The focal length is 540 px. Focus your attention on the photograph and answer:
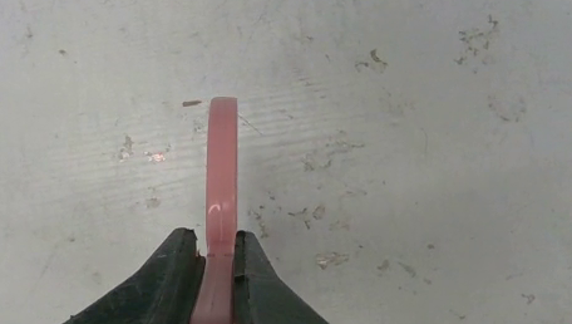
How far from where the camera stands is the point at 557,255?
1.201 feet

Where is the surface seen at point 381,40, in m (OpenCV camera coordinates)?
(0.063, -0.080, 0.371)

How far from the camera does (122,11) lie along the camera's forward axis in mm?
369

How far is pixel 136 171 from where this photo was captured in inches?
14.33

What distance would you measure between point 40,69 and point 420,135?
0.264 meters

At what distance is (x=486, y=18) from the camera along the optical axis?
0.373m

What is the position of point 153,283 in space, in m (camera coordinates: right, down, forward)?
(-0.025, 0.023, 0.101)

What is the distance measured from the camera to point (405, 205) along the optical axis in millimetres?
366

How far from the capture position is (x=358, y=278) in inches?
14.29

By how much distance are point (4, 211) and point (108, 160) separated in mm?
83

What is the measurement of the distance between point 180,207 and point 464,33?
0.728 feet

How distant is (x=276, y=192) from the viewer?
0.365 m

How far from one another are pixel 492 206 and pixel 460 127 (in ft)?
0.182

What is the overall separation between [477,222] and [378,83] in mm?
112

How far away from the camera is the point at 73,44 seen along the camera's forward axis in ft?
1.206

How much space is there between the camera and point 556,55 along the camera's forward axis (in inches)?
14.67

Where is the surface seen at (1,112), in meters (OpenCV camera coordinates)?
(-0.200, -0.035, 0.364)

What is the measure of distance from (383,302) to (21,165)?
0.263 meters
